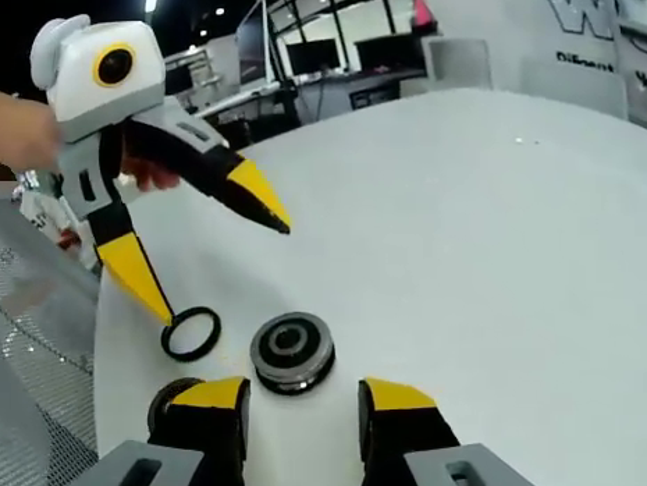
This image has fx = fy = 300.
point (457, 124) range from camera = 47.9 centimetres.
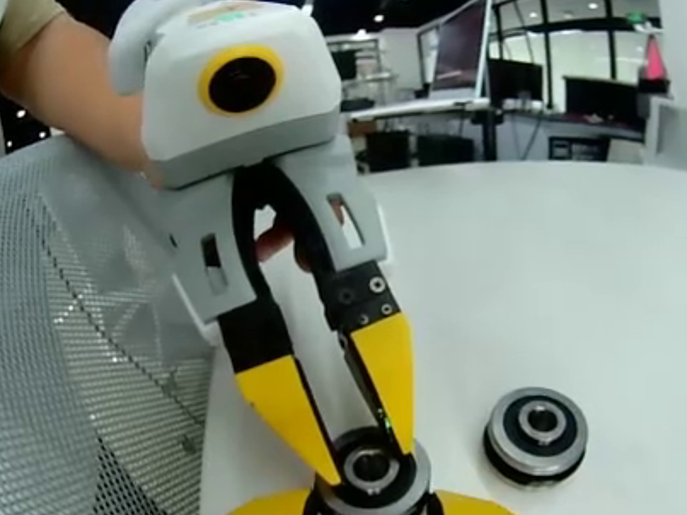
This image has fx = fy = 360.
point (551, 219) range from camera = 34.7 centimetres.
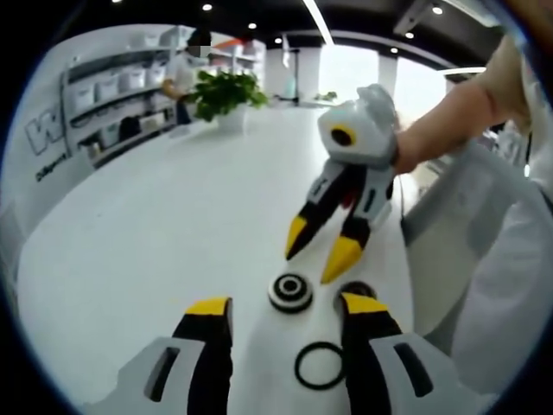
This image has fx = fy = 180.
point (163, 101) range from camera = 189.8 centimetres.
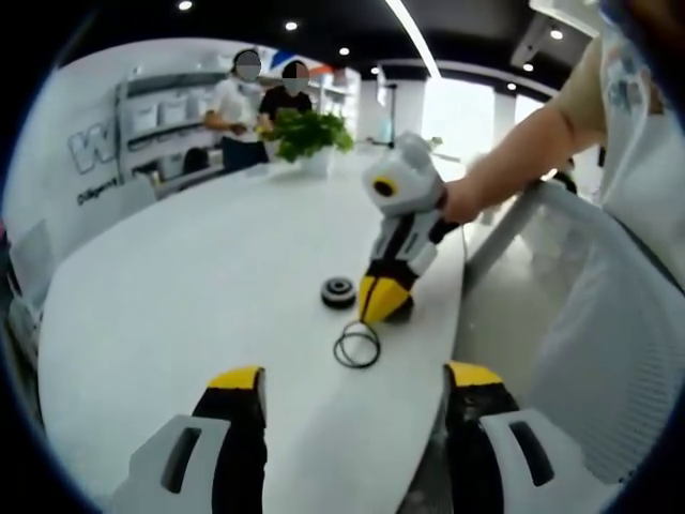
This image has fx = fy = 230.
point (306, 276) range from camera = 31.8 centimetres.
